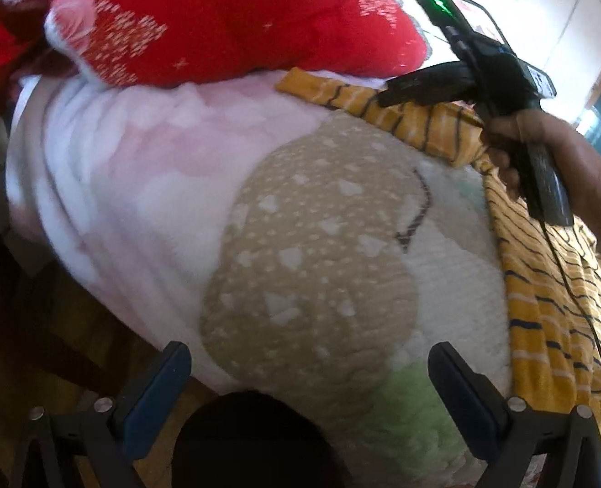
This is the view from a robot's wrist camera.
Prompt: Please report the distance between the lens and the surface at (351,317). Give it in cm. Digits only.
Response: 14.1

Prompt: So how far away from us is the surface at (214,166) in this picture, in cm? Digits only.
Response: 17.3

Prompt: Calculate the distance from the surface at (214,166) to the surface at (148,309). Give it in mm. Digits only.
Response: 139

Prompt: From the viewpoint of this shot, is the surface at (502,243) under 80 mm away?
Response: No.

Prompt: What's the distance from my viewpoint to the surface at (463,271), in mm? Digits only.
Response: 163

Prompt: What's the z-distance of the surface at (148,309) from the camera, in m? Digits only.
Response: 0.216

